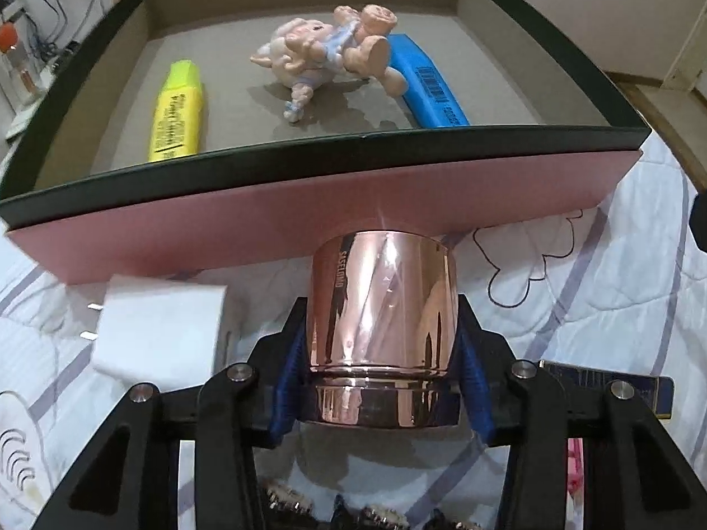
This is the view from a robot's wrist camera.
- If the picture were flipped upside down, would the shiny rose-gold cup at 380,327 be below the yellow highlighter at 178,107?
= no
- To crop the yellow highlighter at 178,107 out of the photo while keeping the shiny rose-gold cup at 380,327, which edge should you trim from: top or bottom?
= top
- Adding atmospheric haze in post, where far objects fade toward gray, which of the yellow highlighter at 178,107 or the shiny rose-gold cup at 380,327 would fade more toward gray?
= the yellow highlighter
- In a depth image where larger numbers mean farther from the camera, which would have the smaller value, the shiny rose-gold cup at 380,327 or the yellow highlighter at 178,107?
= the shiny rose-gold cup
